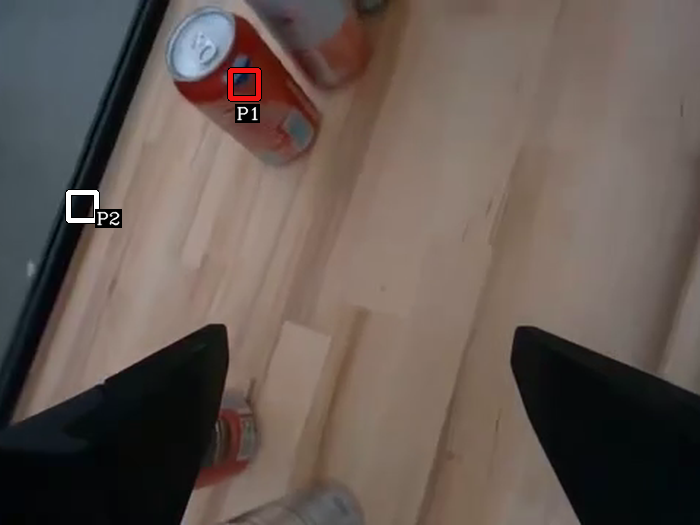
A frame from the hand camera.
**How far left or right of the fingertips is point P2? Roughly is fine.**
0.26 m left

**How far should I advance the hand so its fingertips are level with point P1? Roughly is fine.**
0.22 m

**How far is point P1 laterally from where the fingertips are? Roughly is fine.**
0.07 m left

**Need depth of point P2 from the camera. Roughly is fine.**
0.47 m

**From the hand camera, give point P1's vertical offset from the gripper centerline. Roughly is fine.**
0.06 m up

